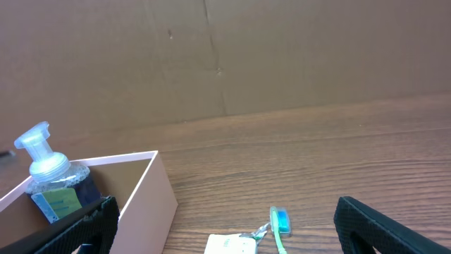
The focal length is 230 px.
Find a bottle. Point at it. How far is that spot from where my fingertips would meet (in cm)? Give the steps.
Where the fingertips would meet: at (222, 210), depth ≈ 9.5 cm
Bottle: at (61, 189), depth ≈ 29.7 cm
Ahead = object depth - fingertip depth = 29.7 - 9.5 = 20.2 cm
Right of the fingertips ≈ -21.2 cm
Down from the fingertips ≈ 4.8 cm
Total distance = √(ahead² + right² + down²) = √(20.2² + (-21.2)² + 4.8²) = 29.7 cm
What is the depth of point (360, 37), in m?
0.514
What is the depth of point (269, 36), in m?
0.538
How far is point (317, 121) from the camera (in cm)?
52.8
